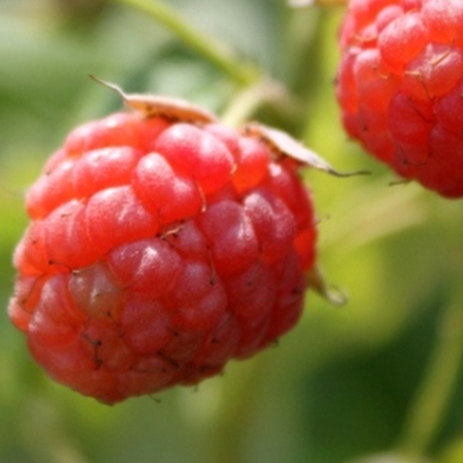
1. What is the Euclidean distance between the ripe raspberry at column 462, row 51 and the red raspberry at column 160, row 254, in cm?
2.3cm
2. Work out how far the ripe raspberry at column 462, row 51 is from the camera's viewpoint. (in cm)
14.2cm
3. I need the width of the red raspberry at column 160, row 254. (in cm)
2.0cm
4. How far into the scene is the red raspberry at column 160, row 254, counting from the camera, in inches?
5.5in
